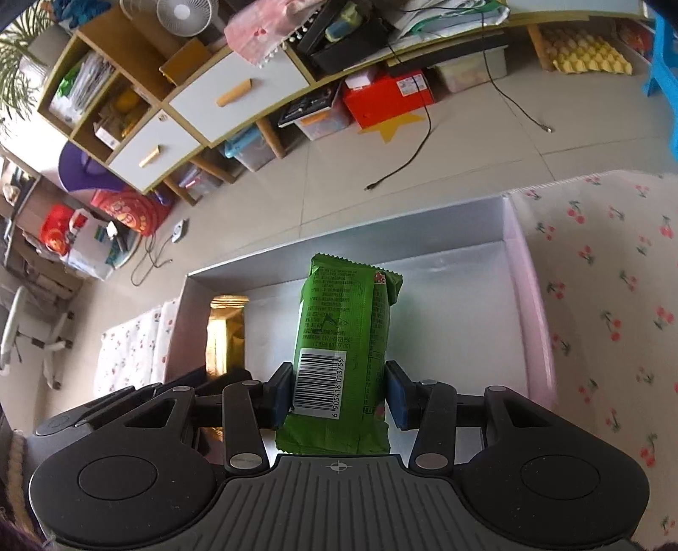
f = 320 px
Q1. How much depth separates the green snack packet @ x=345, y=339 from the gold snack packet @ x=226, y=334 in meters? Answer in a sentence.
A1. The distance from the camera to the gold snack packet @ x=226, y=334 minus the distance to the green snack packet @ x=345, y=339 comes out to 0.063 m.

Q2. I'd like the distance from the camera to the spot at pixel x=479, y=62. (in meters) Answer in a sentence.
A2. Measured from the camera, the spot at pixel x=479, y=62 is 0.607 m away.

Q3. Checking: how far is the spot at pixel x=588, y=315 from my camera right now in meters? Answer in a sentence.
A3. The spot at pixel x=588, y=315 is at a depth of 0.140 m.

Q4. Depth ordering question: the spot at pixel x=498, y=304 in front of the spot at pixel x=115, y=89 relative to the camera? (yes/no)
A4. Yes.

